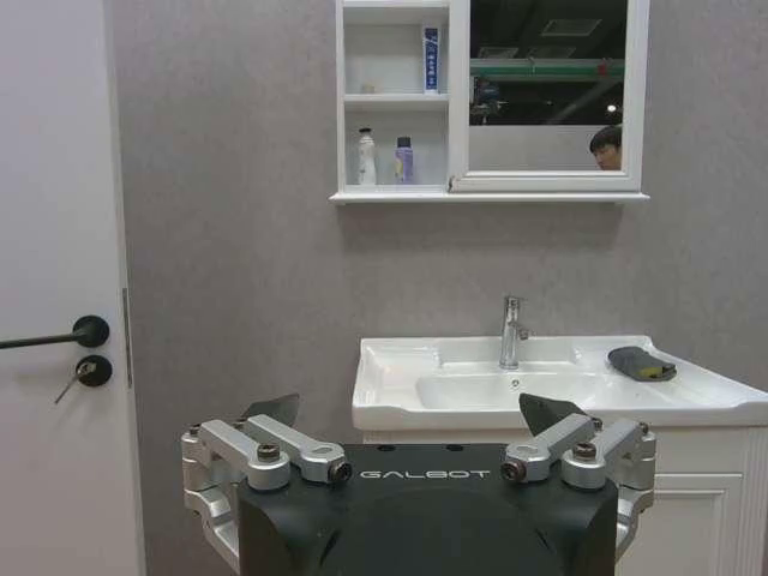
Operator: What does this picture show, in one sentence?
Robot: A black and silver Galbot gripper faces a white bathroom sink with a faucet and a dark cloth on it, below a white mirrored wall cabinet holding a few toiletries, with a white door on the left.
Operator: Find the distance between the cleanser near (x=366, y=159) and the camera. (Unit: m)
Robot: About 1.208 meters.
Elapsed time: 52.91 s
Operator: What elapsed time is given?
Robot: 52.91 s
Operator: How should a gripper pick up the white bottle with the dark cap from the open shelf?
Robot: Grip its sides gently, keeping it upright.
Operator: Longest visible extent of the towel near (x=641, y=363) in m?
Robot: About 0.154 meters.
